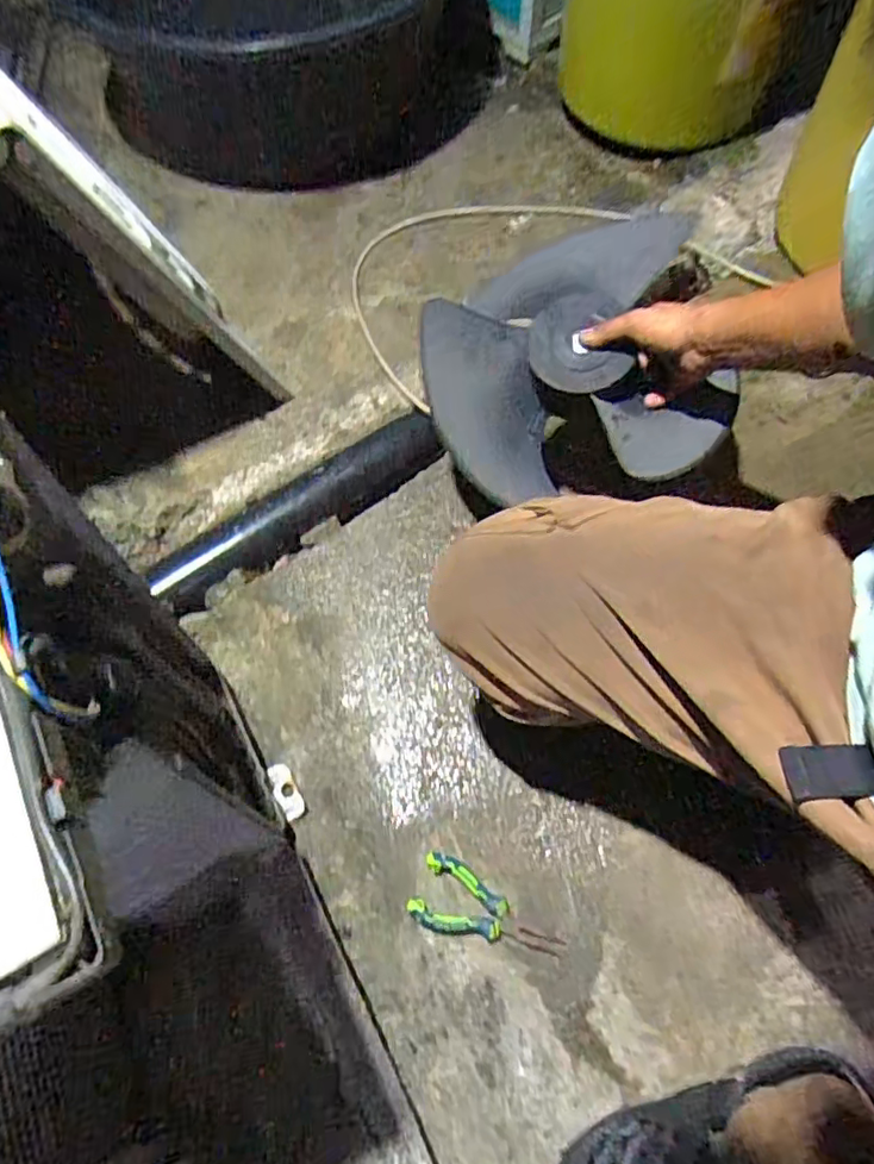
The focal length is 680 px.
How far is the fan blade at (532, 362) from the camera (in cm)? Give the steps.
Edges: (451, 460), (736, 372)
True size ≈ 34.9 cm
Apparent size = √((736 - 451)² + (460 - 372)²) = 298 px
Distance = focal length × true size / apparent size = 680 × 34.9 / 298 = 79.6 cm
